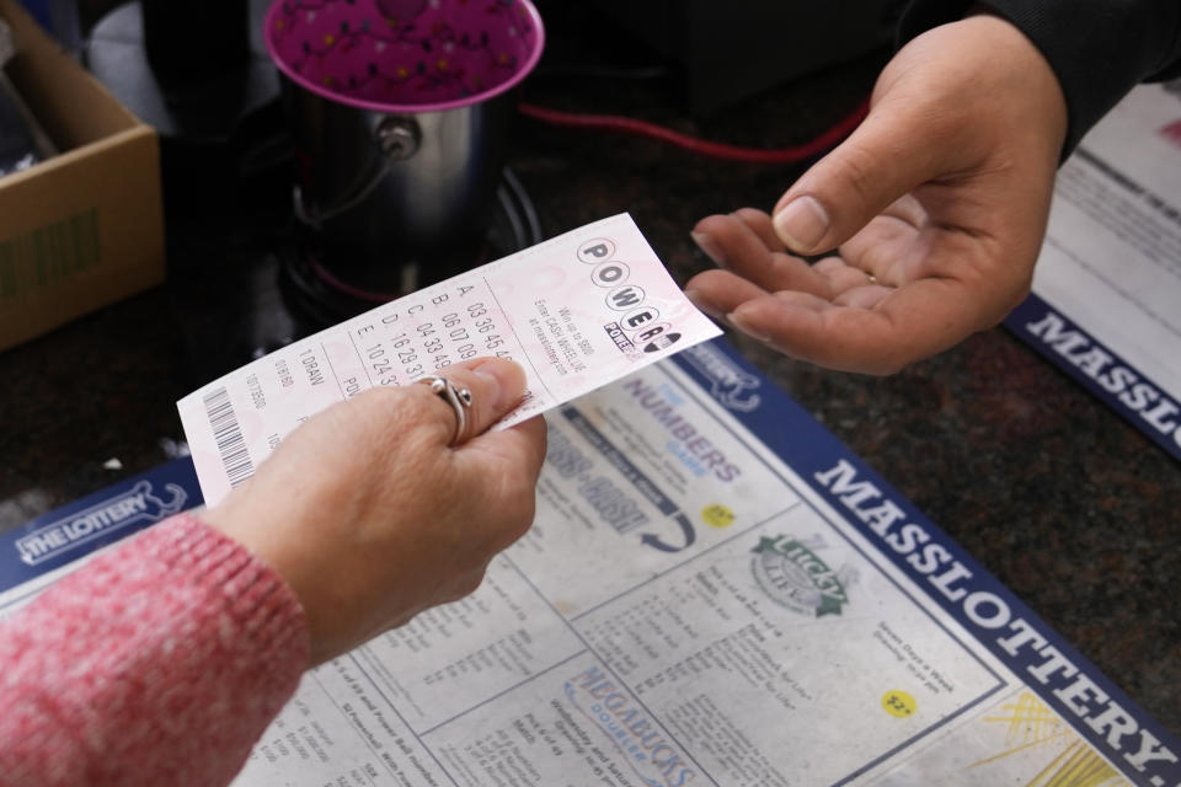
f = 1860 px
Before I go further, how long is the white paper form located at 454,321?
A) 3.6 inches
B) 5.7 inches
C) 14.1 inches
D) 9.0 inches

B) 5.7 inches

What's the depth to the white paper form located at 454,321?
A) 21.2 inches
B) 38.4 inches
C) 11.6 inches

A) 21.2 inches

